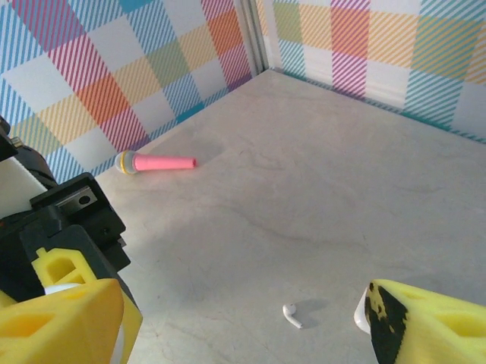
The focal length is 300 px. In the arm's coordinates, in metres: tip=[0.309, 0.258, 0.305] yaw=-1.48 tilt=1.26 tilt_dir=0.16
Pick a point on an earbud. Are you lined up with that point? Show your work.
Earbud: at (291, 315)
Spot straight below the gripper: below the picture
Gap right in the picture ~ -0.006 m
Gap up in the picture ~ 0.104 m
Picture right, in the arm's axes = (cos(yaw), sin(yaw)) = (cos(-1.48), sin(-1.48)) = (0.091, -0.996)
Picture up, in the arm's axes = (-sin(yaw), cos(yaw)) = (0.996, 0.091)
Move = gap right * picture right + gap up * picture up = -0.006 * (0.091, -0.996) + 0.104 * (0.996, 0.091) = (0.103, 0.015) m
Target = tip + move = (0.309, 0.258) + (0.103, 0.015) = (0.412, 0.273) m
Length of the move = sqrt(0.103**2 + 0.015**2) = 0.104 m
Lined up (within 0.02 m)? 0.104 >= 0.02, so no
